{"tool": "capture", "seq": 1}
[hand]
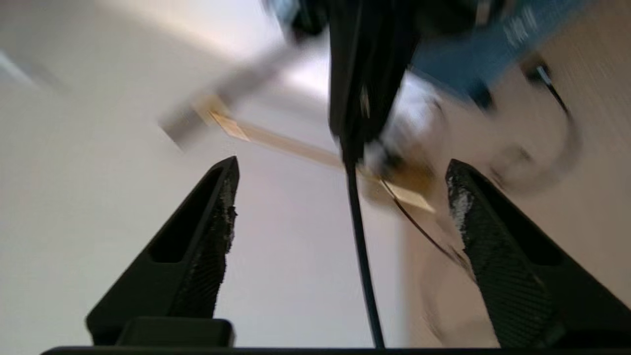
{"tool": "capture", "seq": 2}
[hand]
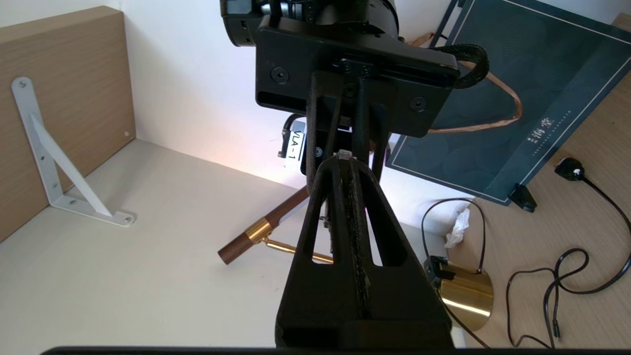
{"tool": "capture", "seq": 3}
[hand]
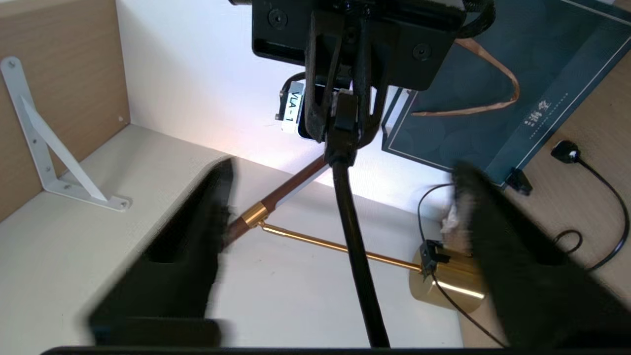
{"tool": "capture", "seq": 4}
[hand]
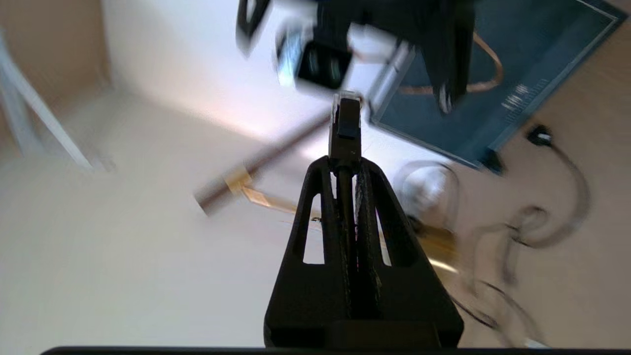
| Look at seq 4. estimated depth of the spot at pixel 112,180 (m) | 0.604 |
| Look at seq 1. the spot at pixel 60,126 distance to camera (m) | 0.498 |
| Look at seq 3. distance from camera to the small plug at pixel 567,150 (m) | 0.472 |
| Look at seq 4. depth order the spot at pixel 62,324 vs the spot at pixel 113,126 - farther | spot at pixel 113,126 |
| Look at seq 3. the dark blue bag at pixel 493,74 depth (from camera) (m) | 0.499 |
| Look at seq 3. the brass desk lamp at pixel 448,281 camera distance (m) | 0.570 |
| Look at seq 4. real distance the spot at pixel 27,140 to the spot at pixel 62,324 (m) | 0.349 |
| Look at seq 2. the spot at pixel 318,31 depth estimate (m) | 0.172 |
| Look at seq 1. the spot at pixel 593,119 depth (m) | 0.386 |
